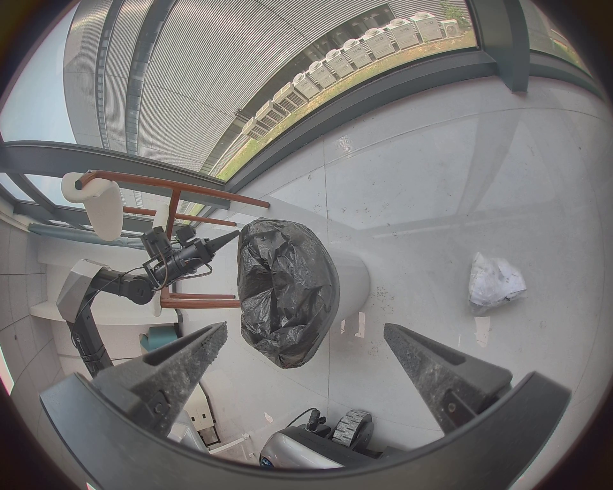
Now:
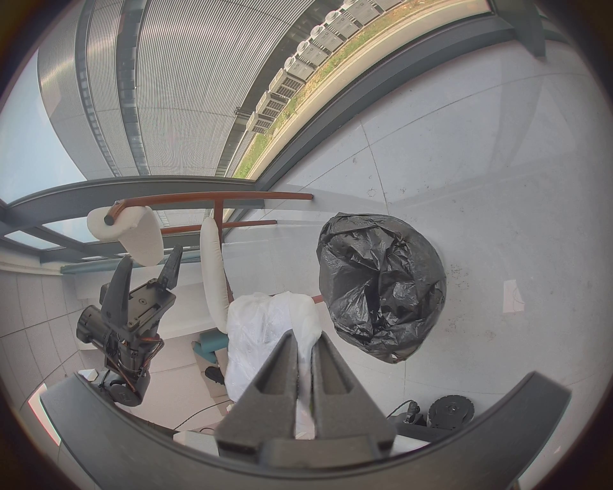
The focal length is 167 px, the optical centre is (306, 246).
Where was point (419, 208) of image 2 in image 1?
[355, 228]
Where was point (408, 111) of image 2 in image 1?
[365, 137]
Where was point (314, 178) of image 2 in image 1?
[274, 188]
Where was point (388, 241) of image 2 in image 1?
[280, 243]
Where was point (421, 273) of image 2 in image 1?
[301, 276]
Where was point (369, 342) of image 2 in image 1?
[259, 341]
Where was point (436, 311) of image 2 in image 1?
[318, 320]
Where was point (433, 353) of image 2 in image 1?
[355, 375]
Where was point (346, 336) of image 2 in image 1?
[245, 333]
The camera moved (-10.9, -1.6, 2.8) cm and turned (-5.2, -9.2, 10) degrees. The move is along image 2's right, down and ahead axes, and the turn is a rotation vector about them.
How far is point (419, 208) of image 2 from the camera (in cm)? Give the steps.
Match in image 1: (355, 228)
Lens distortion: too large to triangulate
Estimated depth ~ 37.4 cm
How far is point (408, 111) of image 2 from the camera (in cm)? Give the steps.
Match in image 1: (365, 137)
Lens distortion: too large to triangulate
Estimated depth ~ 33.8 cm
